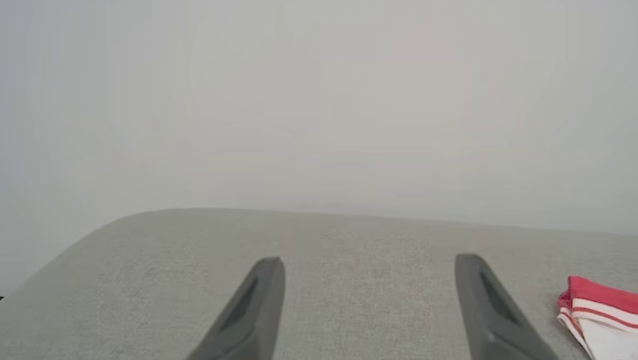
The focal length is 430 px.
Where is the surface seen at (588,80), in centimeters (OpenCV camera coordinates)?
(38.4, -14.4, 57.2)

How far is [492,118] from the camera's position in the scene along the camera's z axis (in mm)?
615

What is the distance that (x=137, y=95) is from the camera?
67.4 centimetres

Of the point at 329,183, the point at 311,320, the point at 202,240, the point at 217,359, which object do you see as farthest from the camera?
the point at 329,183

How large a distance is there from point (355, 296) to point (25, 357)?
0.771ft

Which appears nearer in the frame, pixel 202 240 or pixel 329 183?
pixel 202 240

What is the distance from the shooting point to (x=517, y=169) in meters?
0.641

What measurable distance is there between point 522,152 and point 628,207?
8.29 inches

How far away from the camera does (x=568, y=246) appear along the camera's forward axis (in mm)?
405

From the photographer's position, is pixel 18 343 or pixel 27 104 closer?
pixel 18 343

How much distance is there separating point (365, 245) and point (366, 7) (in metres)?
0.335

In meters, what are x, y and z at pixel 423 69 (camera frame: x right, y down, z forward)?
(0.149, -0.156, 0.601)

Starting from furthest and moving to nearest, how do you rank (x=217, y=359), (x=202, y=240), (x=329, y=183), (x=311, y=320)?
(x=329, y=183), (x=202, y=240), (x=311, y=320), (x=217, y=359)

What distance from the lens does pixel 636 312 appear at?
282 millimetres

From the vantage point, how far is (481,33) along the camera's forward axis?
22.45 inches

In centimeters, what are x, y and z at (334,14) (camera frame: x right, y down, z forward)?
(2.2, -22.3, 58.9)

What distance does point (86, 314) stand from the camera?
35.2 cm

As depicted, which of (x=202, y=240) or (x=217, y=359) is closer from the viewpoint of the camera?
(x=217, y=359)

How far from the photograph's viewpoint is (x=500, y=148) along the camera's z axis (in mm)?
631

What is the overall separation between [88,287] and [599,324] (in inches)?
16.05

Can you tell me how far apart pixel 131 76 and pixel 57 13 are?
4.79 inches

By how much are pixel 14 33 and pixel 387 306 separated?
0.651 metres

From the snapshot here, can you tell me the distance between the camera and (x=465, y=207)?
0.678 m
